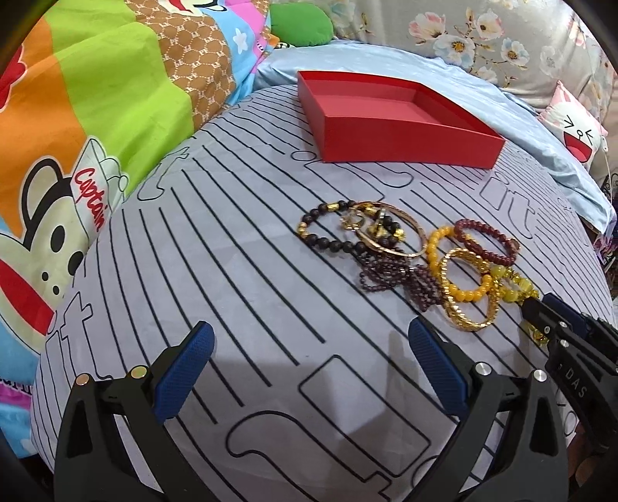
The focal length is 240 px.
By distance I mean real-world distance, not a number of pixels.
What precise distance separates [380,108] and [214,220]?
1.055ft

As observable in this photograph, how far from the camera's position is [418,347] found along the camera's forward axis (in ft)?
0.325

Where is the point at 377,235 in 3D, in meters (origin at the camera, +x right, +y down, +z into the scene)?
(0.049, -0.011, 0.163)

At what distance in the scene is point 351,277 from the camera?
146 millimetres

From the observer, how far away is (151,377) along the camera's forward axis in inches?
2.41

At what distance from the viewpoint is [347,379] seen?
109mm

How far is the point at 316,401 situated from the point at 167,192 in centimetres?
21.0

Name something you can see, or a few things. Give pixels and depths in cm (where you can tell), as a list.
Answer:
- shallow red box (406, 147): 20.7 cm
- black bead bracelet (321, 236)
- bright cartoon quilt (97, 116)

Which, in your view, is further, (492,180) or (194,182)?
(492,180)

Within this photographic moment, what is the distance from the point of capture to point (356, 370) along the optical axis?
112 millimetres

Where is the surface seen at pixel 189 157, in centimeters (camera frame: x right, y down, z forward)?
(-13.2, -10.3, 22.5)

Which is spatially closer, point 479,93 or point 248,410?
point 248,410

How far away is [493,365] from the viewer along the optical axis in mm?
105

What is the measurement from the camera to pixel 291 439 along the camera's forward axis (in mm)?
89

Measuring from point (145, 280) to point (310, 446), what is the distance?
14.7cm

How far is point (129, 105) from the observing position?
0.616 ft

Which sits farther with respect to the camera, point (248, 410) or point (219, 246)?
point (219, 246)

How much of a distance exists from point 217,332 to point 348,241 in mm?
98
